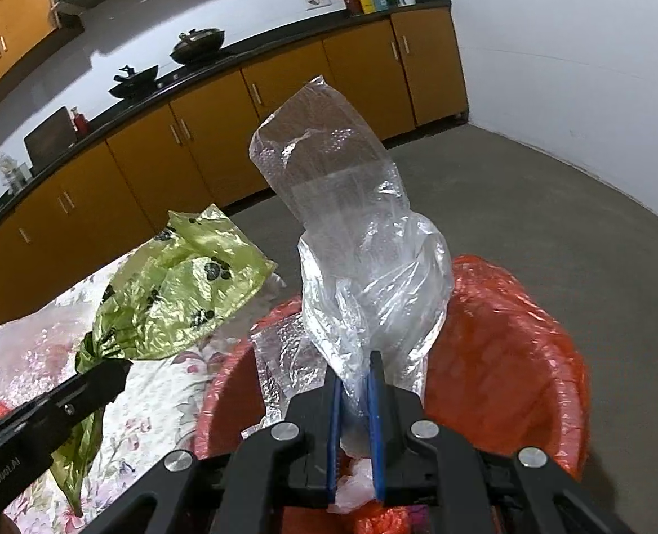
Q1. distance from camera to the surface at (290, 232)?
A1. 1.478 metres.

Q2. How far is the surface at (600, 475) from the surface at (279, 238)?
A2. 1.370 metres.

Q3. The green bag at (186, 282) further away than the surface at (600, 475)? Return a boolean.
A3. False

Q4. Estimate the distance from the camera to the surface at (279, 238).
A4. 1.461 metres.

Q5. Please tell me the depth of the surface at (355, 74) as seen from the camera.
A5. 1.564 metres.

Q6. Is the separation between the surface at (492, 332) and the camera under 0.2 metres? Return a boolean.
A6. False

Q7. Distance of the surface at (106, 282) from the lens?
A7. 0.518 metres.

